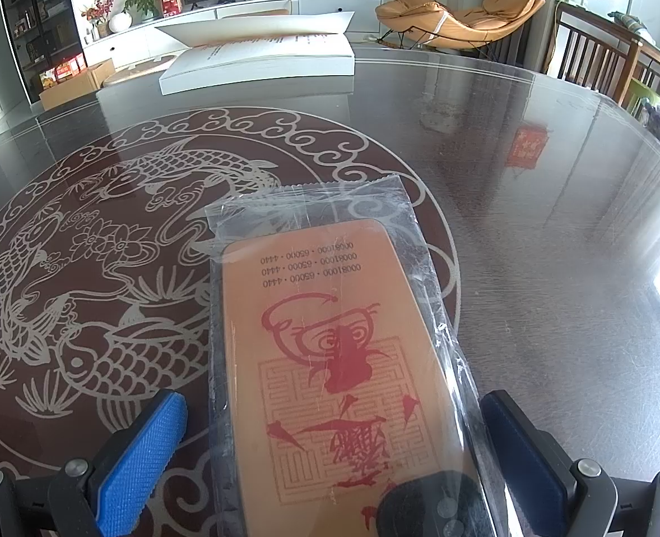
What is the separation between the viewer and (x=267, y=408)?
101 millimetres

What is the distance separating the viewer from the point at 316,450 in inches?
3.60

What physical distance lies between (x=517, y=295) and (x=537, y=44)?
236.2cm

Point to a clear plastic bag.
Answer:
(330, 358)

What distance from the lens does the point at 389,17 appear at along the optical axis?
1552 millimetres

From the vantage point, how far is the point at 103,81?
156.3cm

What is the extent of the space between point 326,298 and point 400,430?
0.178 feet

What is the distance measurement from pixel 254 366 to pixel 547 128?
0.480 metres

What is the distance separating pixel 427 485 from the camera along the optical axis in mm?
83

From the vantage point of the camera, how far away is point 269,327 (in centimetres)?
12.0

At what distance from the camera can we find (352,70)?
441mm

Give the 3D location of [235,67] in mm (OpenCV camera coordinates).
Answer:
(-132, -285, 416)

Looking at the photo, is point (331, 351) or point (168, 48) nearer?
point (331, 351)

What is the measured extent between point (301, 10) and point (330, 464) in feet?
8.975

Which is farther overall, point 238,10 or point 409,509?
point 238,10

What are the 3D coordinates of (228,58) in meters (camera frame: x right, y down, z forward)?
(-0.143, -0.302, 0.415)

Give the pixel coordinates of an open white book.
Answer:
[263, 60]

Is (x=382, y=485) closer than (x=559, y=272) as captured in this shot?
Yes

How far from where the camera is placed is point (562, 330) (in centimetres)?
19.2
